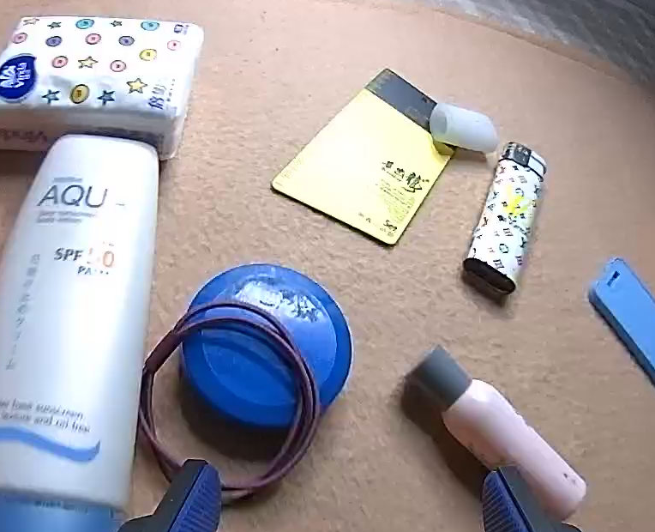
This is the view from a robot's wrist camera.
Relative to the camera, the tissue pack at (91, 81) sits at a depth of 0.187 m.
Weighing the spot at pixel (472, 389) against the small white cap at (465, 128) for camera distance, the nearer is the spot at pixel (472, 389).
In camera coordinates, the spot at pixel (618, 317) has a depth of 0.236 m.
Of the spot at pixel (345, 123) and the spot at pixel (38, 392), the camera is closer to the spot at pixel (38, 392).
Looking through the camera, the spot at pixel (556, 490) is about 0.161 m away.
